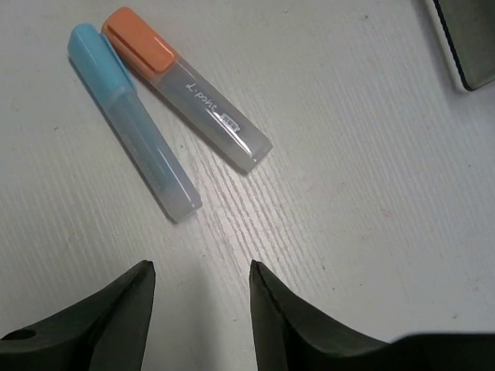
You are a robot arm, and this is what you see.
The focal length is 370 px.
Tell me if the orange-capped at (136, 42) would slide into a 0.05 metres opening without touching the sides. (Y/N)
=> Y.
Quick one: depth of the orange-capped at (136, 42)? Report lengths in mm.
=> 199 millimetres.
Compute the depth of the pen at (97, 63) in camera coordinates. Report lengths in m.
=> 0.193 metres.
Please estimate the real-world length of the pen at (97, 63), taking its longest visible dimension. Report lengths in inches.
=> 4.6 inches.
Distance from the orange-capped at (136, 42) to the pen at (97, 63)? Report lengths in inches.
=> 1.0 inches.
